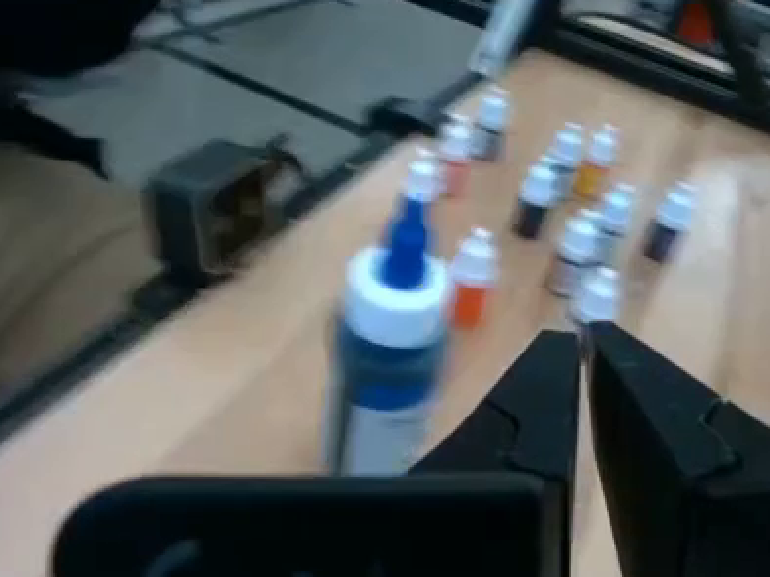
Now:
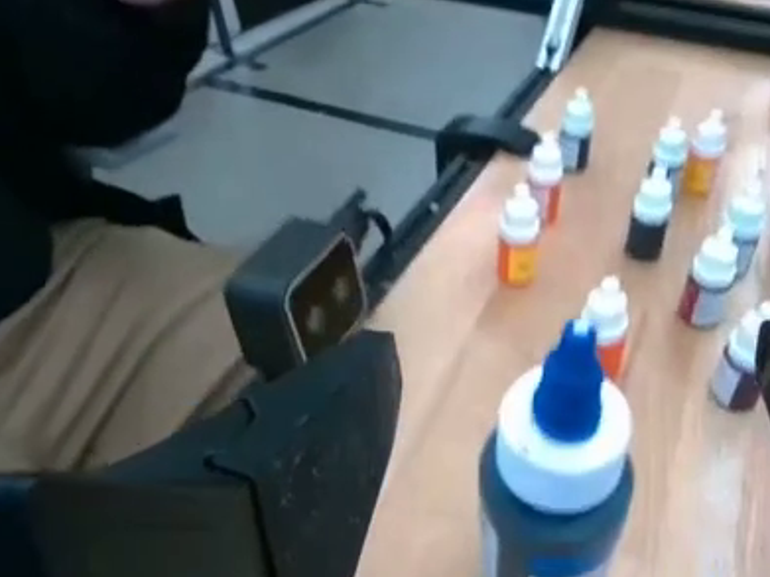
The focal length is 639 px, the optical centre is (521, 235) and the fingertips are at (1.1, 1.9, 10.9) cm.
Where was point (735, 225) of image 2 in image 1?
[602, 215]
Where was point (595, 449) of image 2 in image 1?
[416, 299]
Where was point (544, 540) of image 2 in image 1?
[370, 370]
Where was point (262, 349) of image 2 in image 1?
[172, 237]
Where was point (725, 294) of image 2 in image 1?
[582, 269]
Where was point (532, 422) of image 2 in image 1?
[369, 273]
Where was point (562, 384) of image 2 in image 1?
[397, 242]
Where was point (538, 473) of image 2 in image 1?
[370, 309]
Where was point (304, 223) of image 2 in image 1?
[226, 143]
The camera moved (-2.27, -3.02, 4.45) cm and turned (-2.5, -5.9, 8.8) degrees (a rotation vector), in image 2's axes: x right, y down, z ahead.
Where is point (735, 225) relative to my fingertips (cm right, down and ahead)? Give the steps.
Same point in image 1: (602, 215)
Lens distortion: small
Corrected for the turn = (602, 215) rotated by (2.5, 5.9, -8.8) degrees = (664, 169)
Disparity in x = 664 − 735 = -71 px
Pixels from centre = 664 − 521 = 143 px
Depth = (focal length × move right − pixels from centre × move ahead) ÷ disparity = (639 × (-2.27) − 143 × 4.45) ÷ (-71) = (-1450.53 − 636.35) ÷ (-71) = -2086.88 ÷ (-71) = 29.4 cm
Right of the camera = (x − centre x) × depth ÷ focal length = (735 − 521) × 29.4 ÷ 639 = 9.8 cm
Down from the camera = (y − centre y) × depth ÷ focal length = (225 − 235) × 29.4 ÷ 639 = -0.5 cm
Offset = (right, down, depth) − fingertips = (9.8, -0.5, 29.4) − (1.1, 1.9, 10.9) = (8.7, -2.4, 18.5) cm
Between the fingers? no
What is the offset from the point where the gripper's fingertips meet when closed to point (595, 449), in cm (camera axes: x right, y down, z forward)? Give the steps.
Same point in image 1: (416, 299)
Lens distortion: small
Corrected for the turn = (416, 299) rotated by (2.5, 5.9, -8.8) degrees = (491, 281)
Disparity in y = 281 − 449 = -168 px
Pixels from centre = 281 − 235 = 46 px
Depth = (focal length × move down − pixels from centre × move ahead) ÷ disparity = (639 × (-3.02) − 46 × 4.45) ÷ (-168) = (-1929.78 − 204.7) ÷ (-168) = -2134.48 ÷ (-168) = 12.7 cm
Right of the camera = (x − centre x) × depth ÷ focal length = (595 − 521) × 12.7 ÷ 639 = 1.5 cm
Down from the camera = (y − centre y) × depth ÷ focal length = (449 − 235) × 12.7 ÷ 639 = 4.3 cm
Offset = (right, down, depth) − fingertips = (1.5, 4.3, 12.7) − (1.1, 1.9, 10.9) = (0.4, 2.4, 1.8) cm
Between the fingers? no
